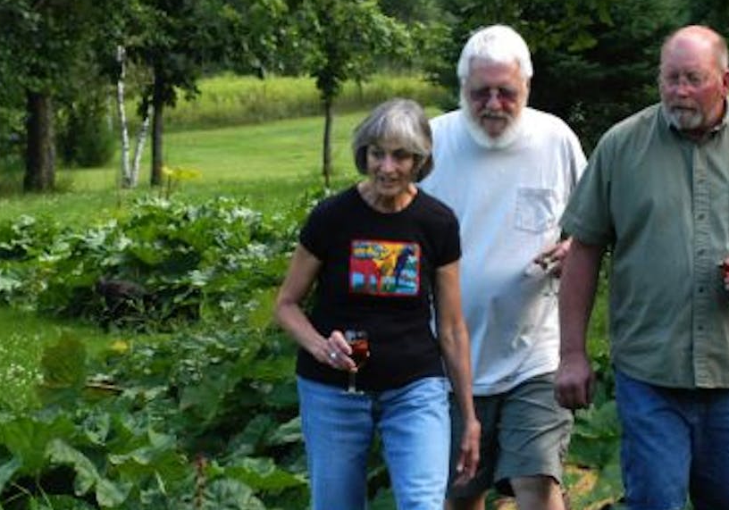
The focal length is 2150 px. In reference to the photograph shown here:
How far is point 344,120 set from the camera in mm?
73396

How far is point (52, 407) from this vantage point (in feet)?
32.3

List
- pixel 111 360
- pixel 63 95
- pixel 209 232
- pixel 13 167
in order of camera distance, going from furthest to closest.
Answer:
pixel 13 167, pixel 63 95, pixel 209 232, pixel 111 360

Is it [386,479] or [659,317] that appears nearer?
[659,317]

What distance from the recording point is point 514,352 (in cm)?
710

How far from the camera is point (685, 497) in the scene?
6911 millimetres

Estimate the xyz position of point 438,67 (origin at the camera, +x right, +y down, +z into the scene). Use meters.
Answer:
(1.15, -2.94, 33.61)

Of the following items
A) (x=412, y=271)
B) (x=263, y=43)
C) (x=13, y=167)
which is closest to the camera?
(x=412, y=271)

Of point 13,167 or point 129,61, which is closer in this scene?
point 129,61

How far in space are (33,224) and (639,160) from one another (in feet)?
53.5

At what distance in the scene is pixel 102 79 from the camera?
180 ft

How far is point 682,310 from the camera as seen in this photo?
664cm

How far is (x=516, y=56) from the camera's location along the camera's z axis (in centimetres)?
693

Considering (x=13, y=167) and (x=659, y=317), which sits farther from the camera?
(x=13, y=167)

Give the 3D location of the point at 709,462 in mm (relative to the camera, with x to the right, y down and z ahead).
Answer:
(1101, 661, 6800)

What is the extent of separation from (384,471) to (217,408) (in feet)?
3.82

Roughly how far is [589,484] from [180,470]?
158 cm

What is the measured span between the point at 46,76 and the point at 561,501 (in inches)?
1520

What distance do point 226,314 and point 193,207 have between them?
26.4ft

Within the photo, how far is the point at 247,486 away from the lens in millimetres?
8214

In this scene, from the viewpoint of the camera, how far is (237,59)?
4561cm

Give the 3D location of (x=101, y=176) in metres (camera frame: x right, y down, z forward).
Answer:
(-6.83, -2.04, 56.15)

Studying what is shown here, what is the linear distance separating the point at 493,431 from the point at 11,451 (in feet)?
6.48
